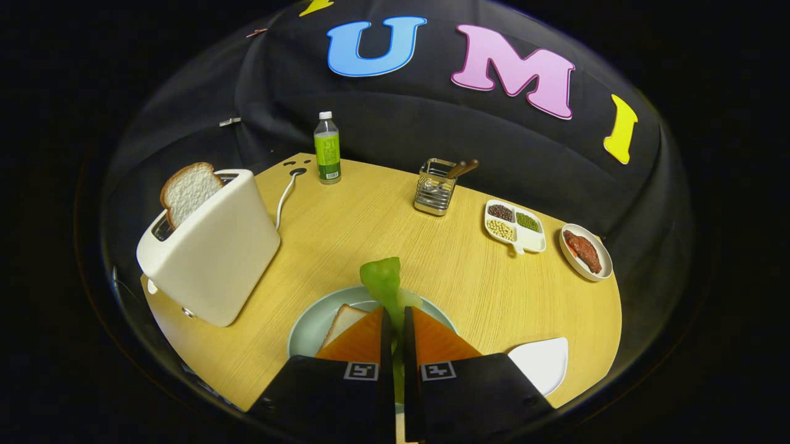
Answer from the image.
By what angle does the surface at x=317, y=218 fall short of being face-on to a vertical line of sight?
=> roughly 0°
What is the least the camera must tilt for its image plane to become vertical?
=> roughly 40°
